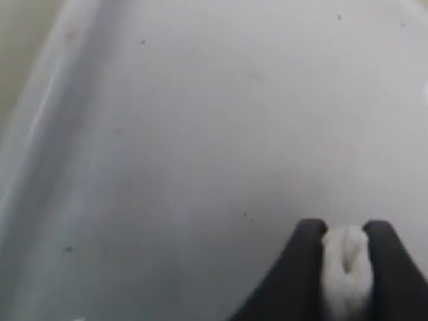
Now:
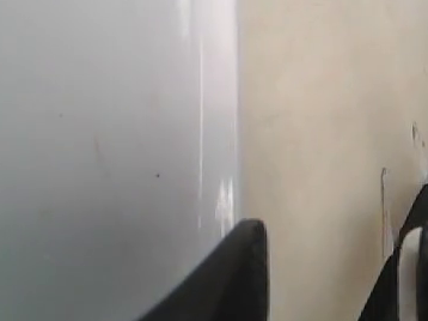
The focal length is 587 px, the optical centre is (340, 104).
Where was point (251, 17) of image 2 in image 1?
out of view
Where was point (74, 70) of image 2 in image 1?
out of view
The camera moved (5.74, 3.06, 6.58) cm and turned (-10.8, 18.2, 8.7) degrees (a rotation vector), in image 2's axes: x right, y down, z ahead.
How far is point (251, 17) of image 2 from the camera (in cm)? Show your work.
Match in image 1: out of view, so can't triangulate
Estimated depth ~ 29.7 cm
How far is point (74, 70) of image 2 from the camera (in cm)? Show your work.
Match in image 1: out of view, so can't triangulate
Estimated depth ~ 18.7 cm
